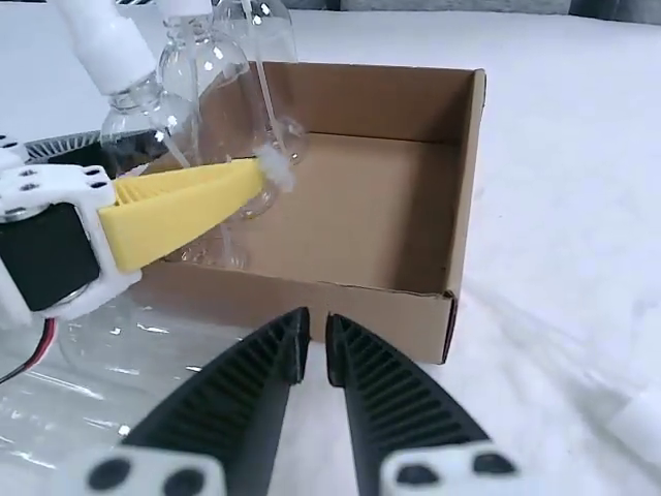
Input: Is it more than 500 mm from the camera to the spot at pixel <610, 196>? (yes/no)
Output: no
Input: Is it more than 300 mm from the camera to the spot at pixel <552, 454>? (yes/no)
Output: no
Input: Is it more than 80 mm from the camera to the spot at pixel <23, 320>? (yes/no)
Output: yes
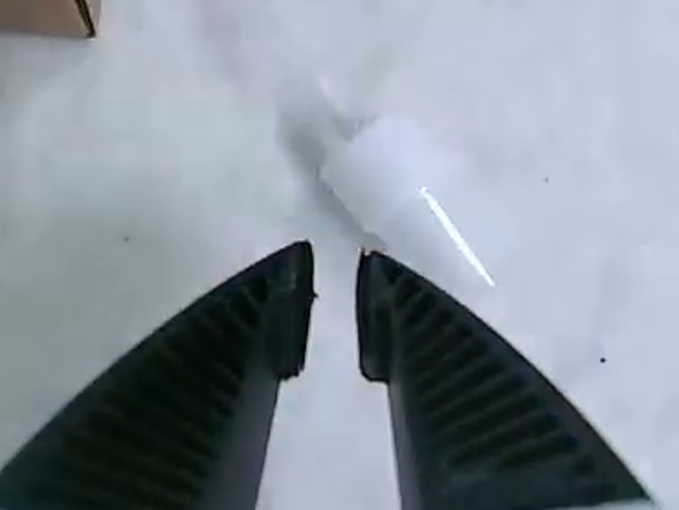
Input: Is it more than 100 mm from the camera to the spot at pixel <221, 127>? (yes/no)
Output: yes
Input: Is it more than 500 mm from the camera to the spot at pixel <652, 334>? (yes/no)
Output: no
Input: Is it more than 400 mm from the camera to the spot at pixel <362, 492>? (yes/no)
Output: no
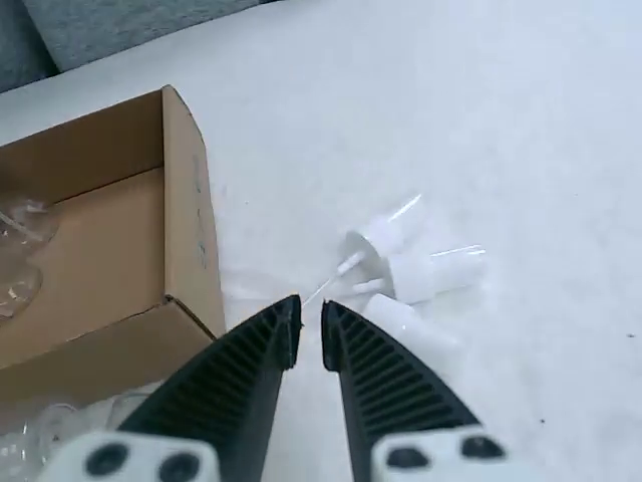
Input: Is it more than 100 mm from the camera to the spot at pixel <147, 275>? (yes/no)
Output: yes
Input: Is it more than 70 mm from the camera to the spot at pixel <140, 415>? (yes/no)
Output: yes
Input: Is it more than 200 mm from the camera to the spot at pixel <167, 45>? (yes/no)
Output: yes
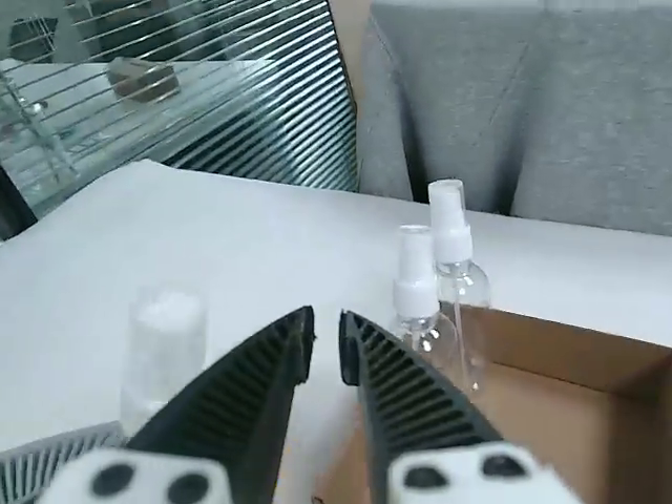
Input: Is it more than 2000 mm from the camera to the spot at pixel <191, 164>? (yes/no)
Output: no
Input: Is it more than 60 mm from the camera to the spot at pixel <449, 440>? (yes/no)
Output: yes
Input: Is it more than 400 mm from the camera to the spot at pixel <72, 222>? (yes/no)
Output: yes
